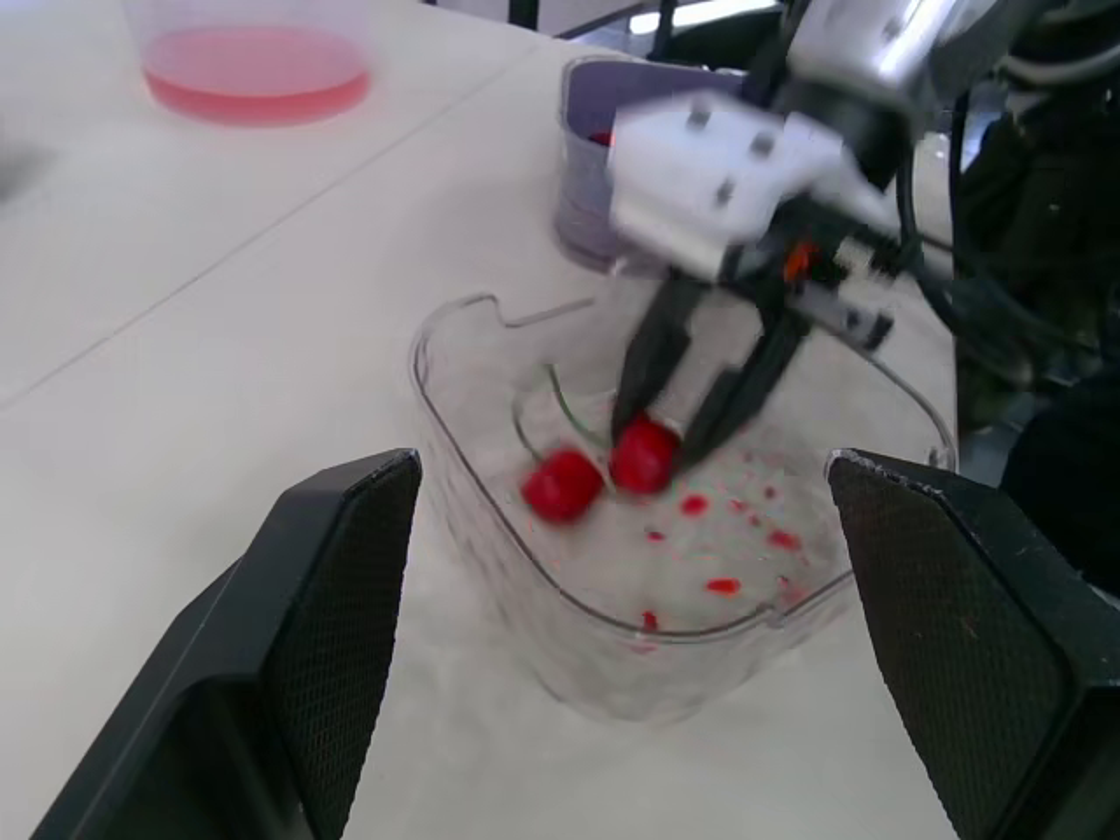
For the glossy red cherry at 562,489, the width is 2.9 centimeters.
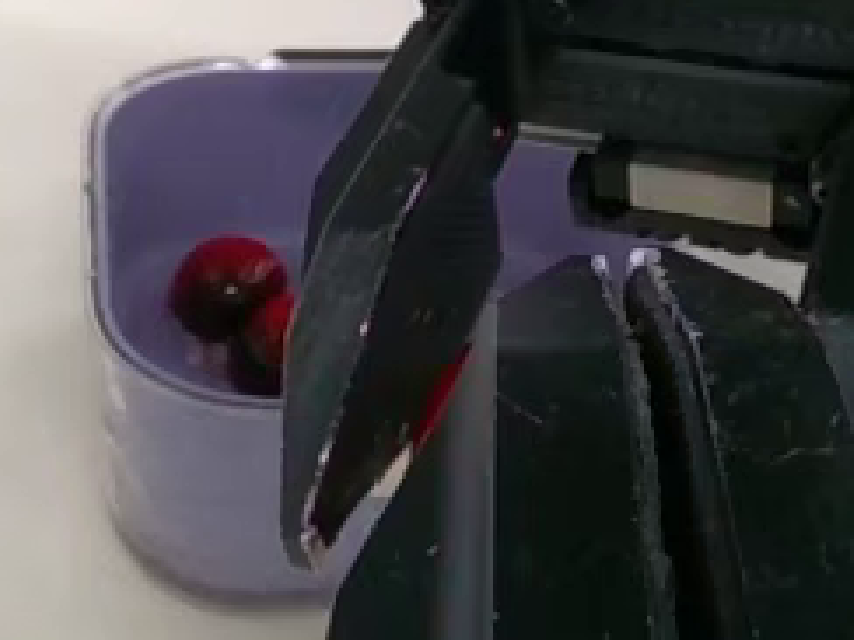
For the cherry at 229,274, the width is 3.0 centimeters.
